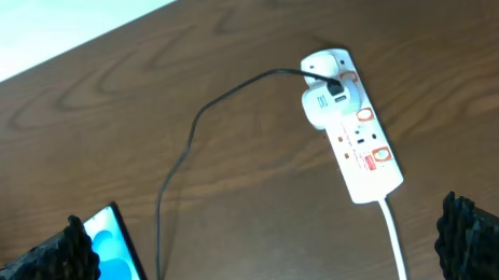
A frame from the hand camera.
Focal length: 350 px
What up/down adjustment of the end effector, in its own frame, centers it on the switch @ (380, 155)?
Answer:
down: 15.0 centimetres
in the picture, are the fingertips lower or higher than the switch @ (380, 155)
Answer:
lower
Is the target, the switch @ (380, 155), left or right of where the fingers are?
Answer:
right
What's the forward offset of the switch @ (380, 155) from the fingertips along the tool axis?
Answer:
30.0 centimetres
